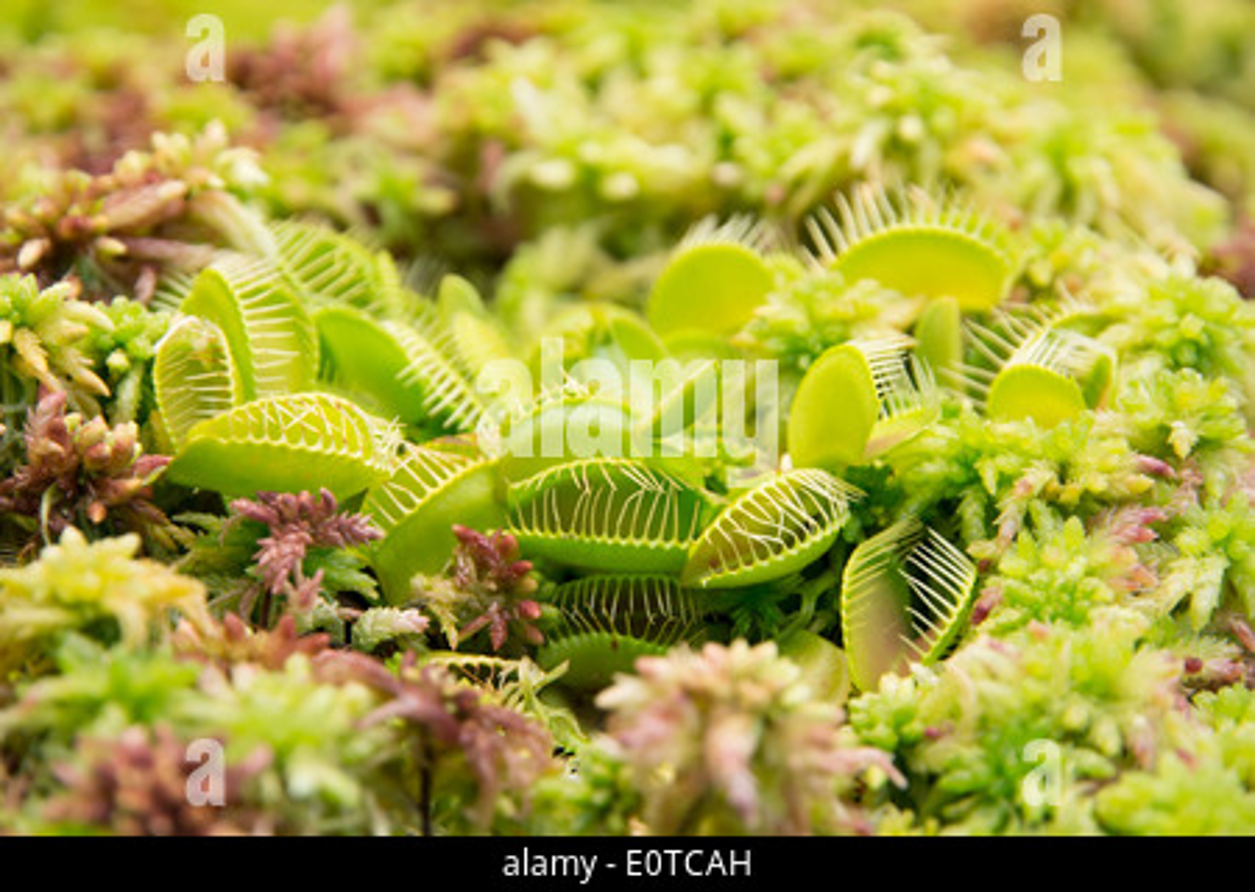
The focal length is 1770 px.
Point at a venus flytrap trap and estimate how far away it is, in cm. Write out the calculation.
Location: (609, 517)
Edges: (511, 511), (706, 522)
Apparent size = sqrt((706 - 511)^2 + (522 - 511)^2) = 195 px
Actual size: about 2.2 cm
Depth = focal length * actual size / apparent size = 1770 * 2.2 / 195 = 20.0 cm
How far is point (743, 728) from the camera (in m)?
0.162
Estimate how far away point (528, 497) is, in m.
0.200
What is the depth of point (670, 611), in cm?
20.2
